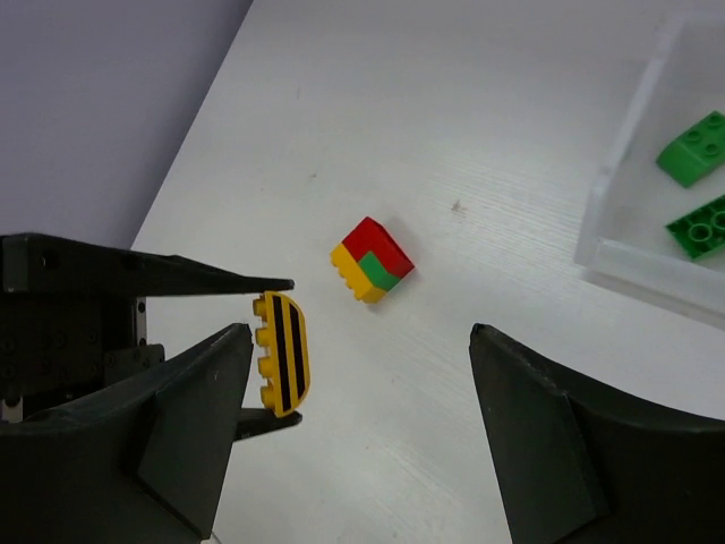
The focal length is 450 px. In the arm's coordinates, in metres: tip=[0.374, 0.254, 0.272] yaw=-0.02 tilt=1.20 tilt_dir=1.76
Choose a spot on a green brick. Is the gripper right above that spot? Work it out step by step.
Green brick: pixel (696, 153)
Where the gripper would land: (519, 375)
Offset right in the image ≈ 0.148 m
Offset up in the image ≈ 0.152 m
Image right, in the arm's axes = (cos(yaw), sin(yaw)) = (cos(-0.02), sin(-0.02)) = (1.000, -0.020)
Image up, in the arm's axes = (-sin(yaw), cos(yaw)) = (0.020, 1.000)
Move = offset right × image right + offset up × image up = 0.148 × (1.000, -0.020) + 0.152 × (0.020, 1.000) = (0.151, 0.149) m
Target = tip + move = (0.374, 0.254) + (0.151, 0.149) = (0.525, 0.403) m
Distance to move = √(0.151² + 0.149²) = 0.212 m
Lined up (within 0.02 m)? 0.212 ≥ 0.02, so no
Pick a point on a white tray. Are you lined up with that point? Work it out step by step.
White tray: pixel (636, 192)
Where the gripper would land: (519, 375)
Offset right in the image ≈ 0.107 m
Offset up in the image ≈ 0.139 m
Image right, in the arm's axes = (cos(yaw), sin(yaw)) = (cos(-0.02), sin(-0.02)) = (1.000, -0.020)
Image up, in the arm's axes = (-sin(yaw), cos(yaw)) = (0.020, 1.000)
Move = offset right × image right + offset up × image up = 0.107 × (1.000, -0.020) + 0.139 × (0.020, 1.000) = (0.110, 0.137) m
Target = tip + move = (0.374, 0.254) + (0.110, 0.137) = (0.484, 0.391) m
Distance to move = √(0.110² + 0.137²) = 0.176 m
Lined up (within 0.02 m)? 0.176 ≥ 0.02, so no
